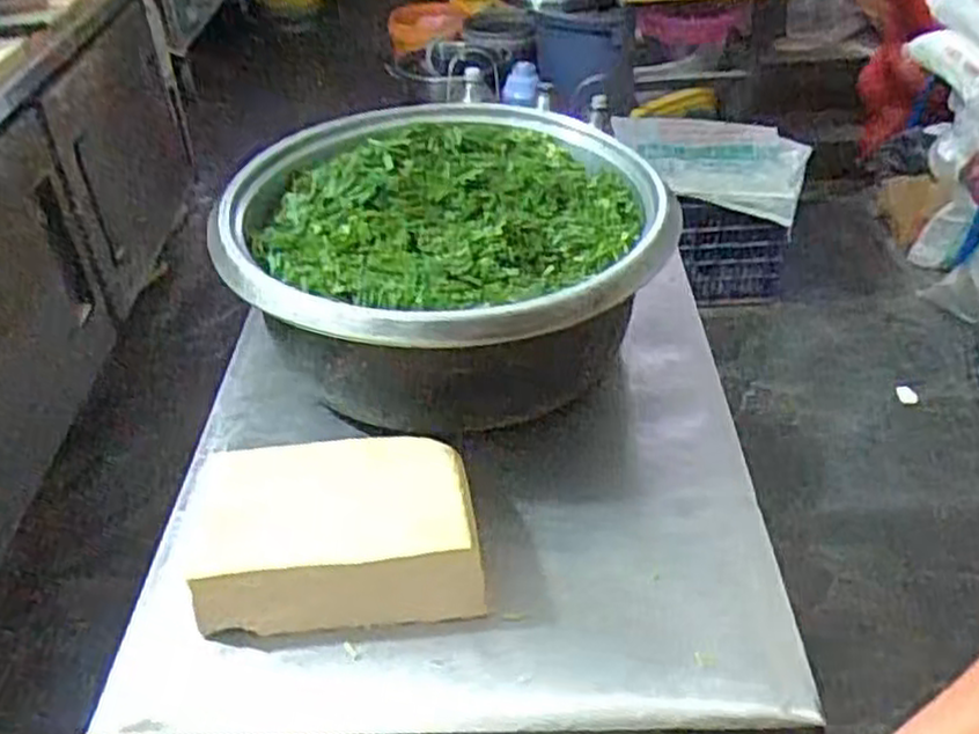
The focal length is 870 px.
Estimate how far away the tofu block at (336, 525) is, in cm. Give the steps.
Edges: (184, 562), (478, 537)
Real size ≈ 23.0 cm
Apparent size = √((478 - 184)² + (562 - 537)²) = 295 px
Depth = focal length · real size / apparent size = 870 · 23.0 / 295 = 67.8 cm
